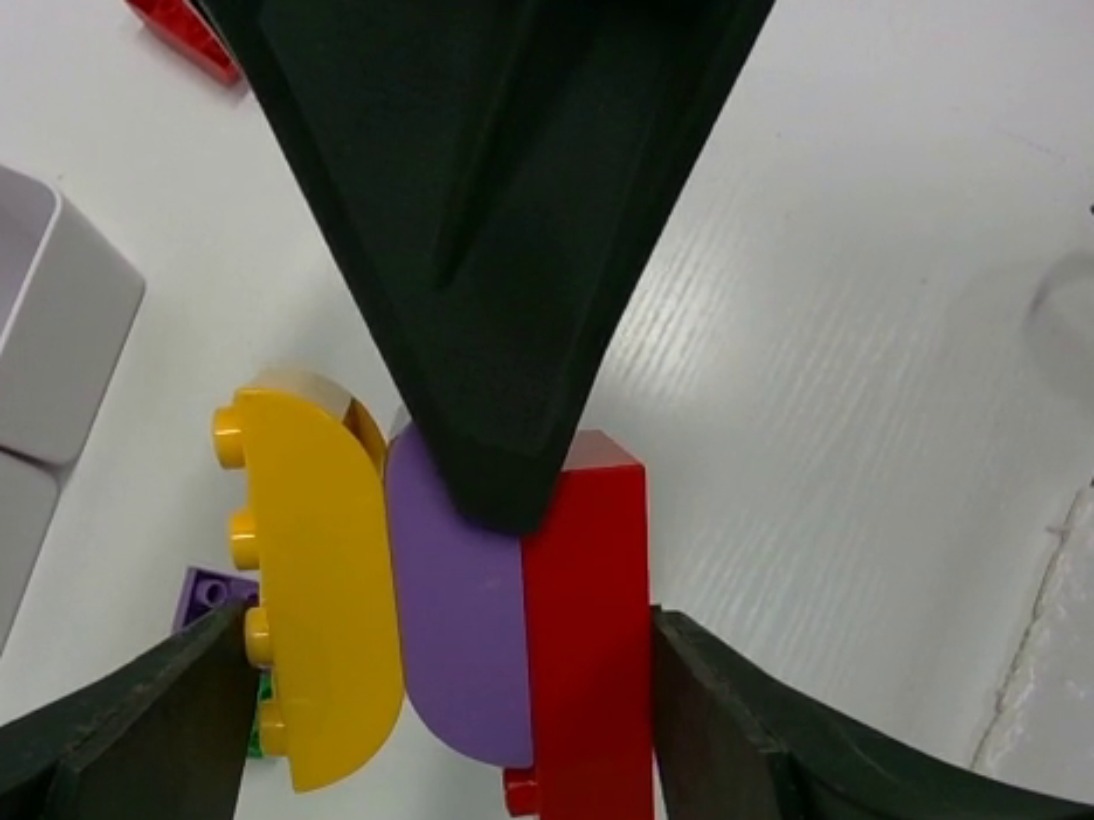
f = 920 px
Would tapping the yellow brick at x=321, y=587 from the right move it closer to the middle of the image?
No
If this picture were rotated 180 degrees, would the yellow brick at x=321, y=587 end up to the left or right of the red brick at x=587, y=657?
Right
